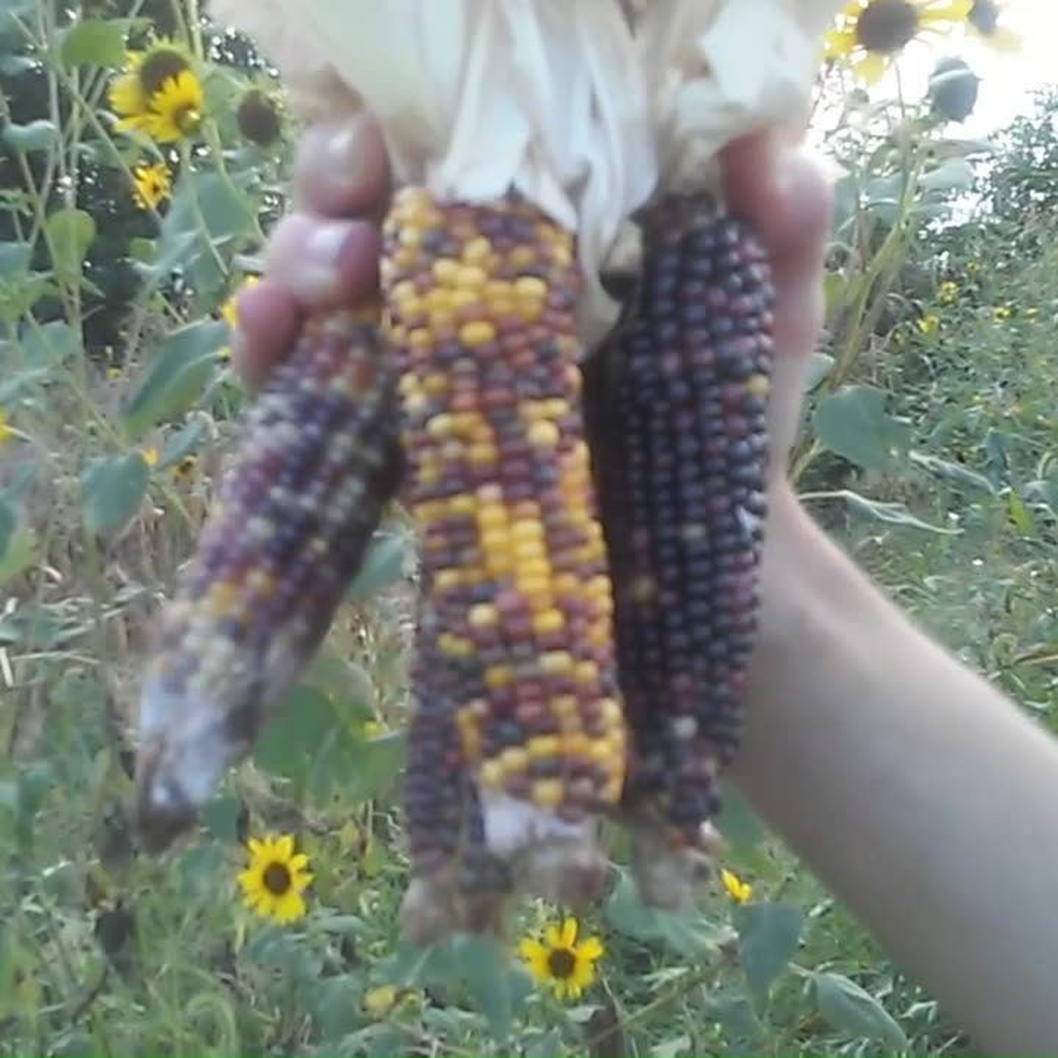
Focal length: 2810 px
[request] Can the hand, opened 0.02 m, get around the dark purple corn cob at (684, 522)? True or false?
[reply] false
[request] Distance of the dark purple corn cob at (684, 522) from the lens? Use a full sentence.
[reply] From the viewpoint of this photo, the dark purple corn cob at (684, 522) is 0.627 m away.
[request] 0.08 m of clearance, enough for the multicolored flint corn cob at (501, 562)? True or false?
[reply] true
